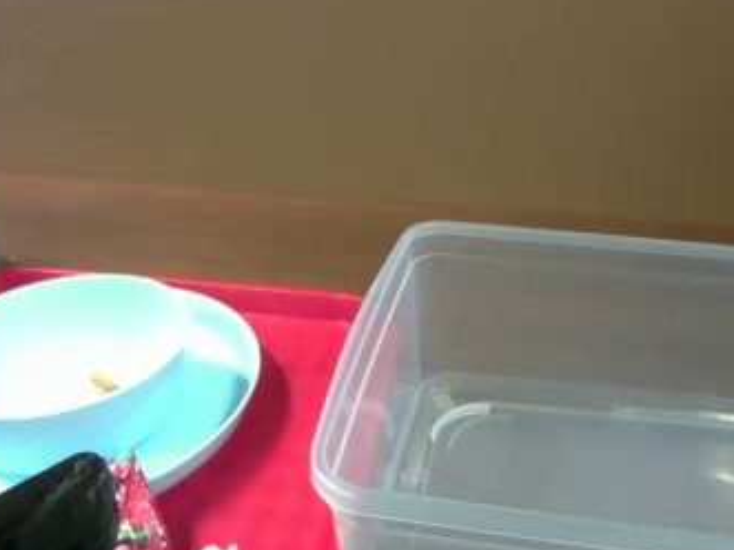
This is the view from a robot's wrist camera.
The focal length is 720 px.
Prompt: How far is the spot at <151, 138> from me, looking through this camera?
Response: About 65.8 cm from the camera.

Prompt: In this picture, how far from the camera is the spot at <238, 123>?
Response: 63.2 cm.

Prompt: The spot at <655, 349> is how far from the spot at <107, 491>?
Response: I'd say 31.0 cm.

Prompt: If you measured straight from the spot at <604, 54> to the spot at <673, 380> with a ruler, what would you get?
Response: My estimate is 28.7 cm.

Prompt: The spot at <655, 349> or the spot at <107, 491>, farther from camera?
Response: The spot at <655, 349> is further.

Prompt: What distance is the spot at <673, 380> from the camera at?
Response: 36.1 cm or so.

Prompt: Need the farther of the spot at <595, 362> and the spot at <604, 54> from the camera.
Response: The spot at <604, 54>, by depth.

